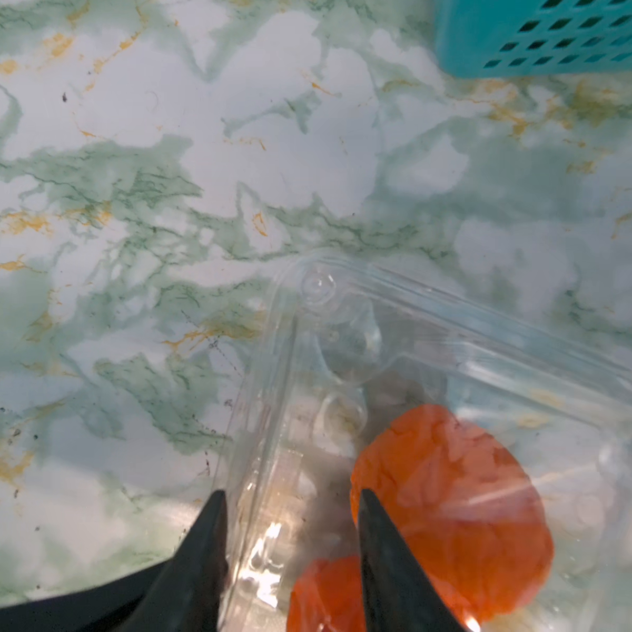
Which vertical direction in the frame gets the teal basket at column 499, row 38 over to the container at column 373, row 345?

Down

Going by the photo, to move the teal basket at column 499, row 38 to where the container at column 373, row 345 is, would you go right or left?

Left

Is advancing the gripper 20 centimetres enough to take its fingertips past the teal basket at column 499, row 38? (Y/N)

Y

